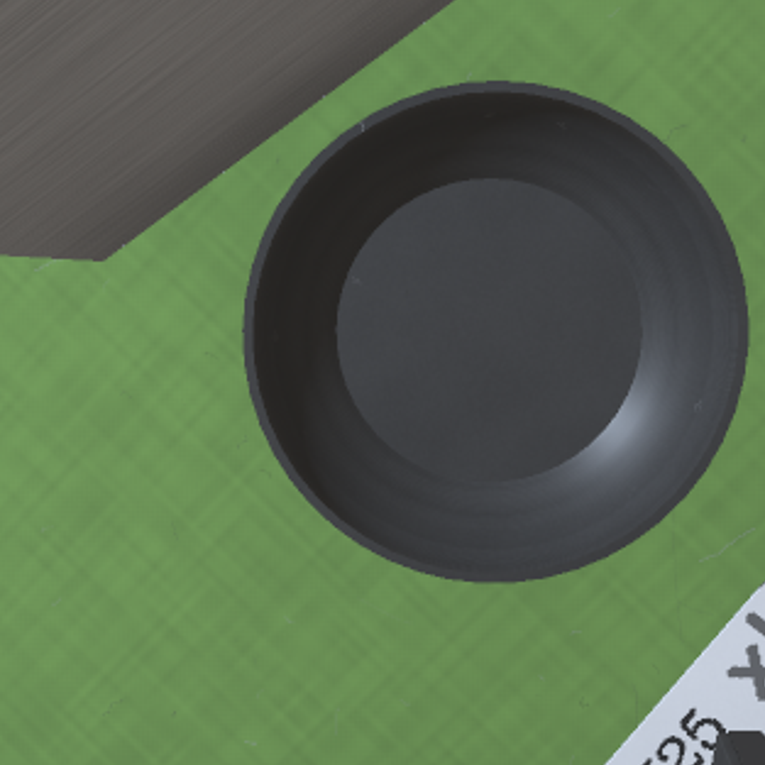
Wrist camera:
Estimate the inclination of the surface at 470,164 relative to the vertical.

about 49 deg

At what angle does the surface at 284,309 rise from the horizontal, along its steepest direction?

about 54 deg

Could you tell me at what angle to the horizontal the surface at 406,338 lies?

about 0 deg

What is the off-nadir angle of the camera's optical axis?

about 7 deg

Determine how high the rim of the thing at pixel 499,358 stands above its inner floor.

about 0.7 inches

